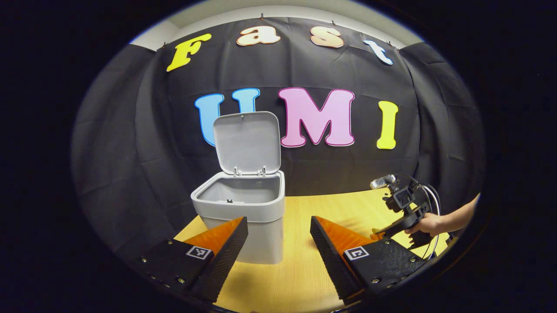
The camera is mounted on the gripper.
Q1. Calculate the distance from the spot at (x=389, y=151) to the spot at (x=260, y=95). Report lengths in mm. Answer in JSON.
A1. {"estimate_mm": 766}

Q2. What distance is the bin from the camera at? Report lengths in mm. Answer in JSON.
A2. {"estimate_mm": 260}

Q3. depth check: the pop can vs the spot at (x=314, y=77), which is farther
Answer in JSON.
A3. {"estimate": null}

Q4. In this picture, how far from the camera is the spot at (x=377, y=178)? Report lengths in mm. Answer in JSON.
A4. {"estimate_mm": 680}

